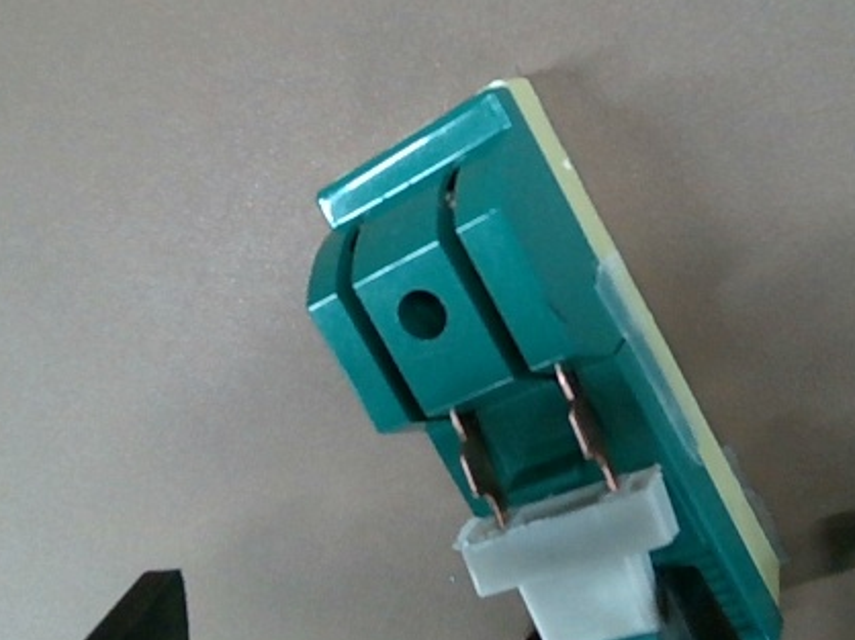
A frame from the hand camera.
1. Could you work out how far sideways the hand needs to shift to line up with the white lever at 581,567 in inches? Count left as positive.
-1.2
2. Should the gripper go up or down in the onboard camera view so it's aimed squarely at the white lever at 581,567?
up
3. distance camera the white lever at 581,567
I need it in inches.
5.4
